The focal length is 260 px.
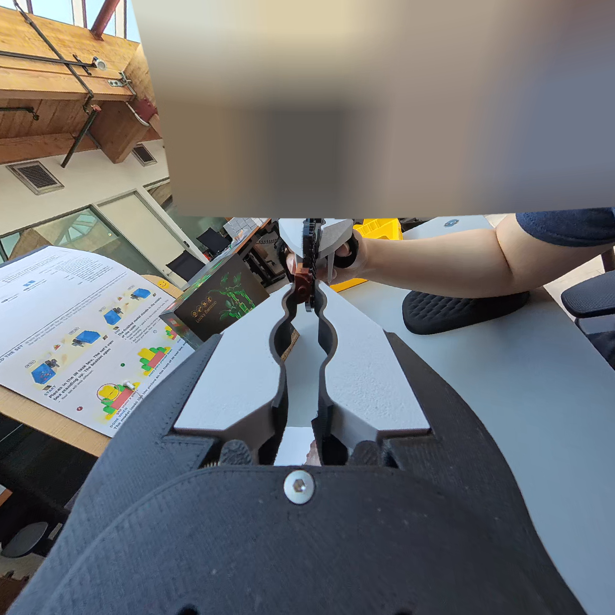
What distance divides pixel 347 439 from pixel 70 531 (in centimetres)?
6.0

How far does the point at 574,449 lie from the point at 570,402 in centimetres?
4.9

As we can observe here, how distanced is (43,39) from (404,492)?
5269 millimetres

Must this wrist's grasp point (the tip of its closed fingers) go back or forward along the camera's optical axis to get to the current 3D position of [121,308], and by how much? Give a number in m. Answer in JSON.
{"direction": "forward", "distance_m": 0.358}

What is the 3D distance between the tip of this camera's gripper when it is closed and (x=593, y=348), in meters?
0.354

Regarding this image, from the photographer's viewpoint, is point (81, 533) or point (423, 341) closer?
point (81, 533)

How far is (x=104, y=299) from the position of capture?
50.3 cm

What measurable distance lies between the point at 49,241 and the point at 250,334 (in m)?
5.107

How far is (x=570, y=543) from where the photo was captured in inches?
7.94

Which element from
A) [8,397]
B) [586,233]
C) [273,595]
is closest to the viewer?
[273,595]

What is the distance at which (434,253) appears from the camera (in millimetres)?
351

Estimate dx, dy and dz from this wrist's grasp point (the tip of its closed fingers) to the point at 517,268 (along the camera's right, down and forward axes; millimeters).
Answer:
(278, -37, 188)

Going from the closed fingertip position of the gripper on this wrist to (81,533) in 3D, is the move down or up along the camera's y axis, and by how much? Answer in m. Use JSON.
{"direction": "down", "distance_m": 0.056}

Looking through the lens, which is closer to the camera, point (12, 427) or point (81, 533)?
point (81, 533)

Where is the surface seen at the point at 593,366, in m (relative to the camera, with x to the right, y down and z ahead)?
(0.307, 0.063, 0.278)

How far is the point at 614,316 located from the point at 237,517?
1.384m

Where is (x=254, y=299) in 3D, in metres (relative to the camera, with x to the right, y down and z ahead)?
(-0.118, -0.019, 0.571)

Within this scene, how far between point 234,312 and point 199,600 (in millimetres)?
508

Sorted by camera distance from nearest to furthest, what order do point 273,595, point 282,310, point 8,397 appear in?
point 273,595
point 282,310
point 8,397

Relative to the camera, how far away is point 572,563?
195 mm

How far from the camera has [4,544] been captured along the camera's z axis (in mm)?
1049

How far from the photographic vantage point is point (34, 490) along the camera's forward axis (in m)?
0.837

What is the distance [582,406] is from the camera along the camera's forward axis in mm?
258

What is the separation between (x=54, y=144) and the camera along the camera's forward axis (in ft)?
12.814

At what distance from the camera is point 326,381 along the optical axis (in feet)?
0.253

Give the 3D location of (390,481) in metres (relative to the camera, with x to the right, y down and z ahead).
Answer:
(0.016, 0.034, 0.051)

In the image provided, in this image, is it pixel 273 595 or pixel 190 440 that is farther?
pixel 190 440
